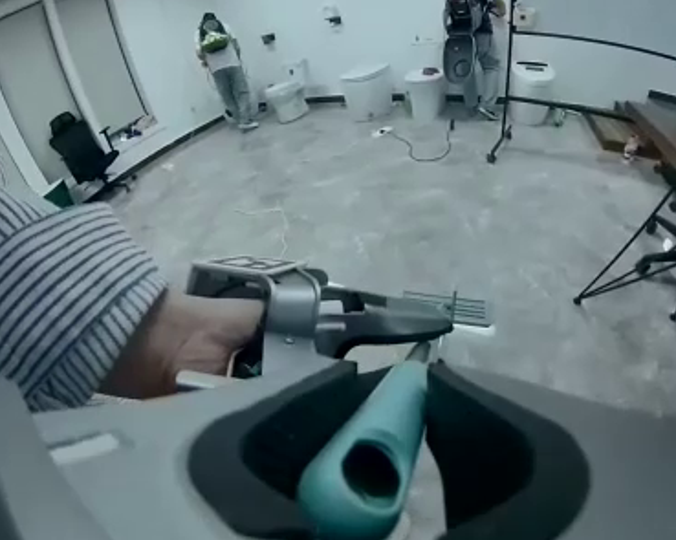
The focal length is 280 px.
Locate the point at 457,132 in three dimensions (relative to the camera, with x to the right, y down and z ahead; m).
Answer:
(0.995, -1.168, 2.019)

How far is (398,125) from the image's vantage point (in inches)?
92.23

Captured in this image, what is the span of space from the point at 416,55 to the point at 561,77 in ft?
5.15

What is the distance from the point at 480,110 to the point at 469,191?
1.34 m

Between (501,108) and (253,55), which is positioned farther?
(253,55)

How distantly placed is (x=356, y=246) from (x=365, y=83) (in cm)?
201.9

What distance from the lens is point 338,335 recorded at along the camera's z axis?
7.43 inches

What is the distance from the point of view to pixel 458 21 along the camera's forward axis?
1.58m

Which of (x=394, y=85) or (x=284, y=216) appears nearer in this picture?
(x=284, y=216)

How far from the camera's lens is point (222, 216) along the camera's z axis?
74.60 inches

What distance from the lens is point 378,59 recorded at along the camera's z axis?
106.97 inches

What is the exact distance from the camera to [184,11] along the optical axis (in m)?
2.91

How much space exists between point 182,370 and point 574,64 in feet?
11.32

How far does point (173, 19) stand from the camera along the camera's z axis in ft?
9.39

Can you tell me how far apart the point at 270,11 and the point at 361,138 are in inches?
106.47

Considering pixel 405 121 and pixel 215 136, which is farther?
pixel 215 136

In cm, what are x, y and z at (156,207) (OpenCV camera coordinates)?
(-166.8, -50.9, 233.8)

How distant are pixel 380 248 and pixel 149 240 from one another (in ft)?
5.74

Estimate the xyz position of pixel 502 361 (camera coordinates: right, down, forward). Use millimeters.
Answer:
(532, 324, 812)

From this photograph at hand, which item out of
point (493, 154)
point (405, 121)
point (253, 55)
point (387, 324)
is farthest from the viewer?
point (253, 55)

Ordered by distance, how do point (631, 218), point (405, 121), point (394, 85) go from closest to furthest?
point (631, 218) → point (405, 121) → point (394, 85)

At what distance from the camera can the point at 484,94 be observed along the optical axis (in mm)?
2021

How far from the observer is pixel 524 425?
5.9 cm
